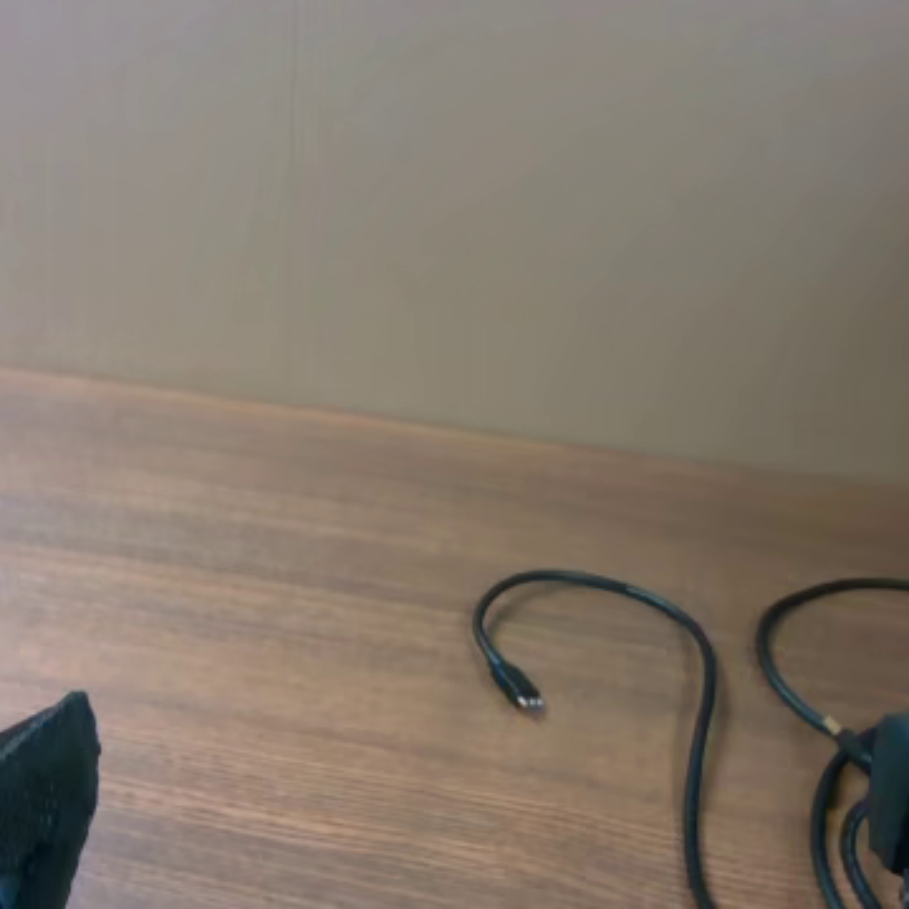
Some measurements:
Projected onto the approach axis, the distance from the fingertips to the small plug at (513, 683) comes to 9 in.
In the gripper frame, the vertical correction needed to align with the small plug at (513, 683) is 7 in down.
